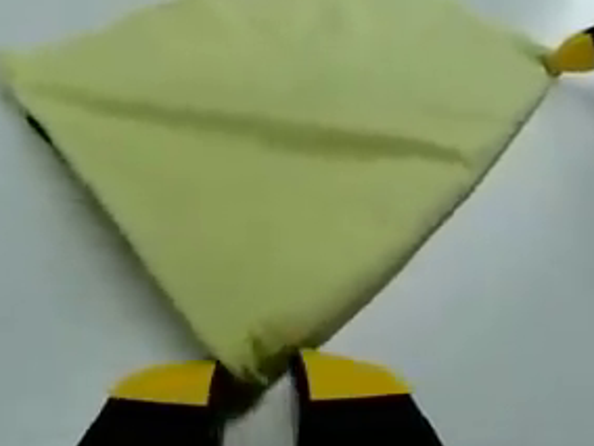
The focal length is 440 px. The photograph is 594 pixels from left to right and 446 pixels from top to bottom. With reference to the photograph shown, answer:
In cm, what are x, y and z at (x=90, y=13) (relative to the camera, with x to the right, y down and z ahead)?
(-14.3, -14.2, 25.9)

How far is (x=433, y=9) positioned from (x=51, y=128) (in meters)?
0.32

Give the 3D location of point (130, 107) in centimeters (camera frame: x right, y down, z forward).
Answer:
(-7.5, -5.1, 18.7)

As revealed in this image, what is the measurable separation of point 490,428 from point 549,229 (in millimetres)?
108

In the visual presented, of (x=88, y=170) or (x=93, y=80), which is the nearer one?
(x=88, y=170)

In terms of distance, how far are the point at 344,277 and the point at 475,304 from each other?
54 mm

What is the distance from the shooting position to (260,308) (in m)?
0.14

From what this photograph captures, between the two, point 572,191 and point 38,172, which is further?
point 572,191

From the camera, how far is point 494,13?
1.284ft

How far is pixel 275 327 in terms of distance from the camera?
0.13 metres

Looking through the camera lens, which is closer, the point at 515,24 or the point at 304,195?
the point at 304,195

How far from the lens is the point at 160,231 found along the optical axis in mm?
149

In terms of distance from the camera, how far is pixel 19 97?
18.0 centimetres

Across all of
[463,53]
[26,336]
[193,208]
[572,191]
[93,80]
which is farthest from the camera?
[463,53]

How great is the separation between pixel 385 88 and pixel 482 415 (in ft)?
0.58

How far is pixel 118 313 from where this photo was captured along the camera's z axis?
13.4 cm

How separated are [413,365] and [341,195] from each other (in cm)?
7.3

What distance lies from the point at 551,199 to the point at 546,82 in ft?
0.47

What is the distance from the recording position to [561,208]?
20.4 centimetres

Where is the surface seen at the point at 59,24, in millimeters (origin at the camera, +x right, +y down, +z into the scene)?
(-159, -129, 244)

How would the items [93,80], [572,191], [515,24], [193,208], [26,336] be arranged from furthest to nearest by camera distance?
1. [515,24]
2. [572,191]
3. [93,80]
4. [193,208]
5. [26,336]

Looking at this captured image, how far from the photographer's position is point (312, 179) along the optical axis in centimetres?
18.1

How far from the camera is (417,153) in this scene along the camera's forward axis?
0.20 metres
